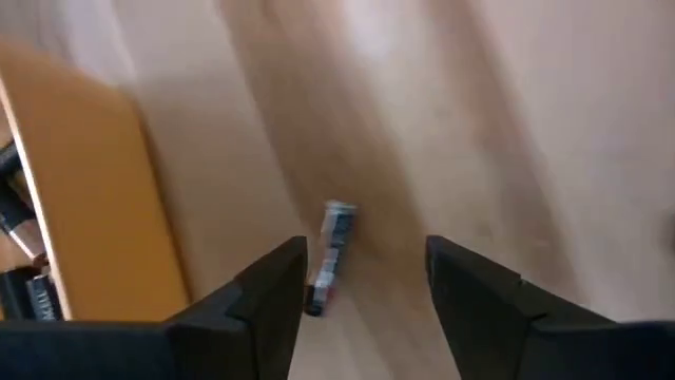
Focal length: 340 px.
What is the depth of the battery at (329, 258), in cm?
13.2
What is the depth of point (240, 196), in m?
0.14
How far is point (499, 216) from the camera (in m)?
0.12
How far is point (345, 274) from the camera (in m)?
0.13
